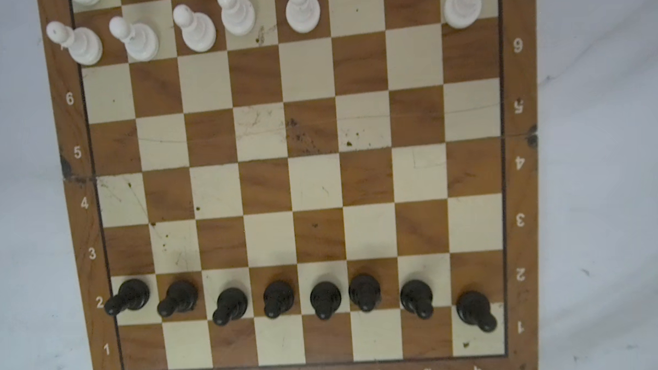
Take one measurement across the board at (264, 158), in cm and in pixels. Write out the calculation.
Physical size: about 24.2 cm
Endpoints: (61, 161), (537, 155)
Apparent size = sqrt((537 - 61)^2 + (161 - 155)^2) = 476 px
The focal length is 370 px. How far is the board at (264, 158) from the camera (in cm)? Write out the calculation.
Depth = focal length * physical size / apparent size = 370 * 24.2 / 476 = 18.8 cm
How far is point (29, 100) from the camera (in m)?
0.21
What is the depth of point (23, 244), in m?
0.22
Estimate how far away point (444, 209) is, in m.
0.18
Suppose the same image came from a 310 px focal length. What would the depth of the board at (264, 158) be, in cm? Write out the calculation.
Depth = focal length * physical size / apparent size = 310 * 24.2 / 476 = 15.8 cm
